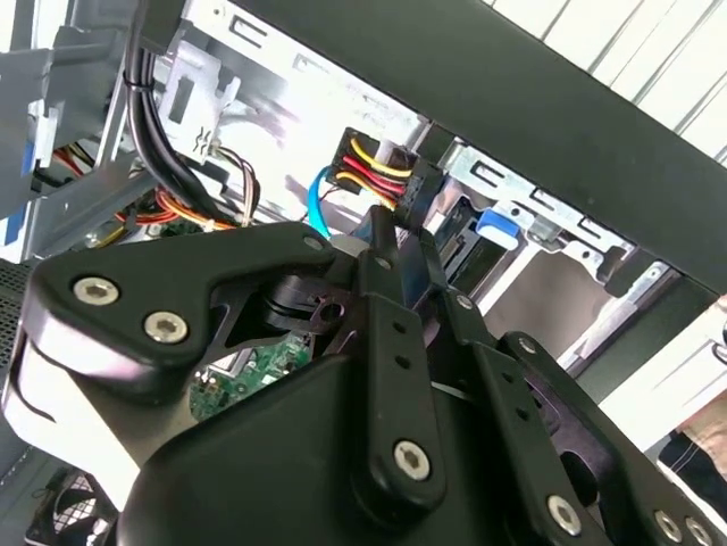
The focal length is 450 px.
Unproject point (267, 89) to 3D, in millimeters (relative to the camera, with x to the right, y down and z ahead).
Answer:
(-65, -124, 307)

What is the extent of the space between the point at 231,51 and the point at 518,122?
0.745 ft

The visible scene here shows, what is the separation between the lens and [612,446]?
9.4 cm

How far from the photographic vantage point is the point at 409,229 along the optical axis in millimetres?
159

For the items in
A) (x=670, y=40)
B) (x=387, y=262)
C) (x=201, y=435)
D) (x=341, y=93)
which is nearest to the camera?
(x=201, y=435)

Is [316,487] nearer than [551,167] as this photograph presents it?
Yes

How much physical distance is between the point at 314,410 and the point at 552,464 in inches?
1.65

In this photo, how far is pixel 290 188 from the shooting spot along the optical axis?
0.341 meters

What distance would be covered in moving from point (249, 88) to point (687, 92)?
0.298 meters

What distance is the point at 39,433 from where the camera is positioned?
0.258 feet

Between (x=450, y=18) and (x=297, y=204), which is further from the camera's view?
(x=297, y=204)

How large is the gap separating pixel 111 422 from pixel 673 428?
52.2 cm

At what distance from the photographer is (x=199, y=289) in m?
0.080

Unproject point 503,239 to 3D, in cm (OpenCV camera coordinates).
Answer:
(5.5, -1.2, 17.5)

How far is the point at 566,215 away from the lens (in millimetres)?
163

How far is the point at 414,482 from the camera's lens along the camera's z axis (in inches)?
2.40

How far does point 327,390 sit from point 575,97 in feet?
0.399

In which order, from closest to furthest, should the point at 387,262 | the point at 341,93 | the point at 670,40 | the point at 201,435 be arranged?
the point at 201,435, the point at 387,262, the point at 341,93, the point at 670,40

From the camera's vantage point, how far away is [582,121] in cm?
14.3

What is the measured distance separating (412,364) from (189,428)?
4.0cm

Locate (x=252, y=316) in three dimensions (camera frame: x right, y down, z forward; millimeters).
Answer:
(-27, 11, 111)

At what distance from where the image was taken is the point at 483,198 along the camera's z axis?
0.588ft

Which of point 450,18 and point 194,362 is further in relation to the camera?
point 450,18
